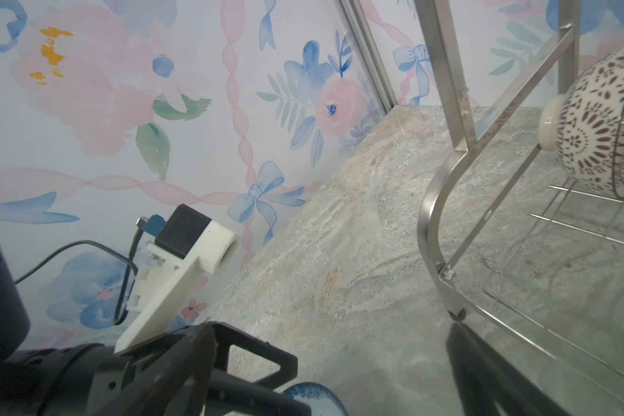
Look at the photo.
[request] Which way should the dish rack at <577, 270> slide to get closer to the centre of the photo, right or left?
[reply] Left.
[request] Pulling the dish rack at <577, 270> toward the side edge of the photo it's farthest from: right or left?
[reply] Left.
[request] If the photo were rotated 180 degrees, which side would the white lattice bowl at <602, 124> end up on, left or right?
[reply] Left.
